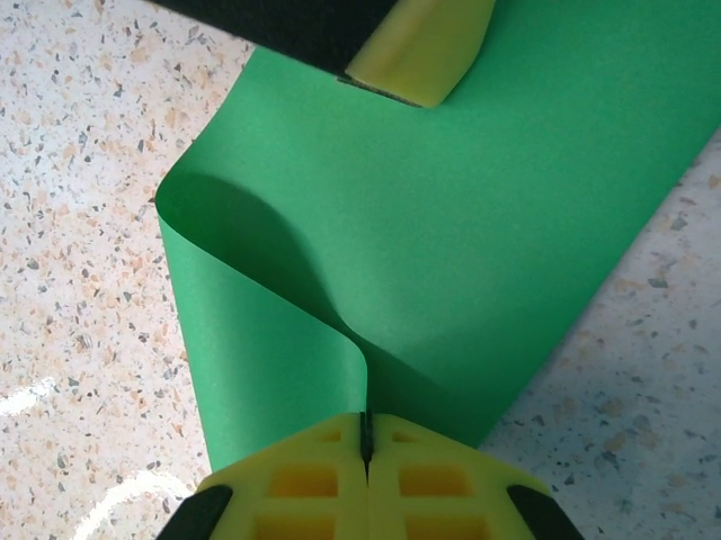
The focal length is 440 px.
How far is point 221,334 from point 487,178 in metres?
0.069

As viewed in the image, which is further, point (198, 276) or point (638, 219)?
point (198, 276)

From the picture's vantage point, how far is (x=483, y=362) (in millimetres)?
93

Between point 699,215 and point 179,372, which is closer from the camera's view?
point 699,215

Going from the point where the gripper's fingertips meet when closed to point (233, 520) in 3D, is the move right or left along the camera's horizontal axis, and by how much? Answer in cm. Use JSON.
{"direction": "left", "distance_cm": 1.8}

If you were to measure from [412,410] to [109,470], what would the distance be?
0.094m

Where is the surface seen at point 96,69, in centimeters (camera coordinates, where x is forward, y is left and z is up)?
(12.3, 7.5, 5.8)

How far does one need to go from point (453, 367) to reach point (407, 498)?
0.039 metres

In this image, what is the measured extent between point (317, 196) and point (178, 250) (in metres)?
0.037

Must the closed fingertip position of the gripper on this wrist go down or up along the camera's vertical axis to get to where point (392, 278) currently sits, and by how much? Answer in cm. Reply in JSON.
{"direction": "up", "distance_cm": 3.4}

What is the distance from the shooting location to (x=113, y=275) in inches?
4.88

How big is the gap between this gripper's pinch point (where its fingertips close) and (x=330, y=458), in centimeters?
2.3

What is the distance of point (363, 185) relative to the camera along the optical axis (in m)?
0.099

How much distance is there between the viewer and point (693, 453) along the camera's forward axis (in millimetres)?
84

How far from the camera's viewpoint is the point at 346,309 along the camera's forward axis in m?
0.101

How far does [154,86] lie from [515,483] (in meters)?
0.125

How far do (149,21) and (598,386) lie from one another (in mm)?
142

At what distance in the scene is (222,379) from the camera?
0.342ft

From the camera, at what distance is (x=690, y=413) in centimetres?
8.4

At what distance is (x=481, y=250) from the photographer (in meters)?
0.092

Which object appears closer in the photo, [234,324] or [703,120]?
[703,120]

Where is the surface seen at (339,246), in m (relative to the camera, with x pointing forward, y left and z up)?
(0.101, 0.005, 0.006)

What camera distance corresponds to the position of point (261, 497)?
6.1 cm

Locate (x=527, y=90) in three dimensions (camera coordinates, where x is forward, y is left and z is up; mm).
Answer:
(88, -33, 37)

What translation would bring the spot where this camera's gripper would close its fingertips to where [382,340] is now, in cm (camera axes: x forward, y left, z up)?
(0.6, -0.3, 2.0)
